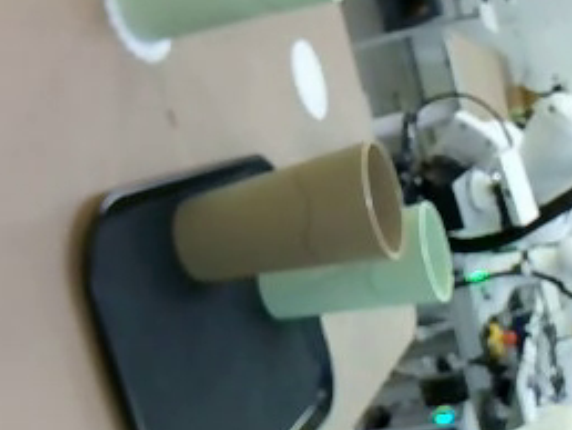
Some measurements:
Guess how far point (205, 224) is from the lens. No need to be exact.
roughly 59cm

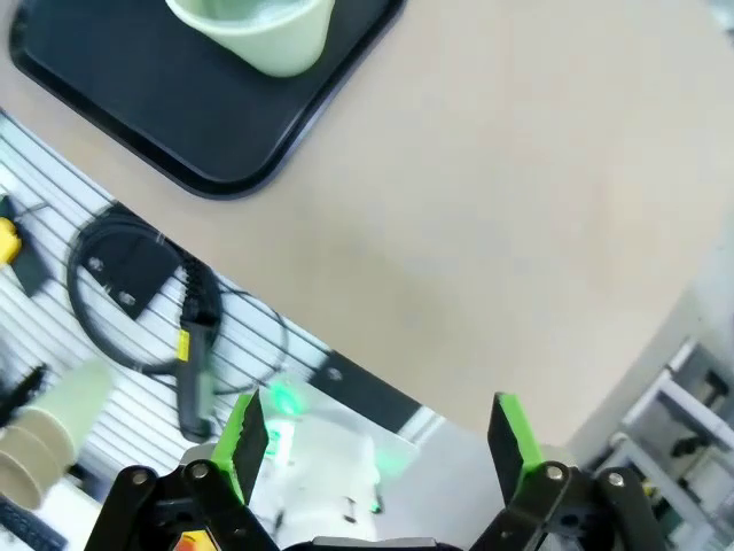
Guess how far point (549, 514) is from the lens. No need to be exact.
roughly 8cm

